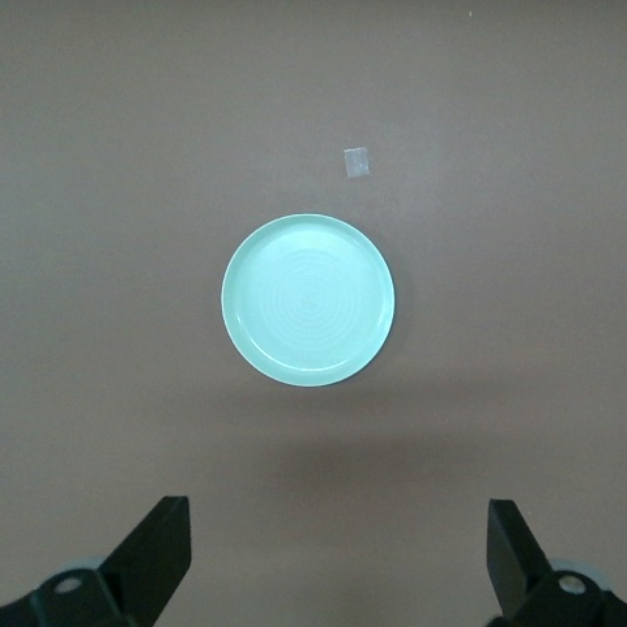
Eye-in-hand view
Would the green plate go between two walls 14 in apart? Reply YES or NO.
YES

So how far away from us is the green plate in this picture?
Roughly 21.7 in from the viewpoint.

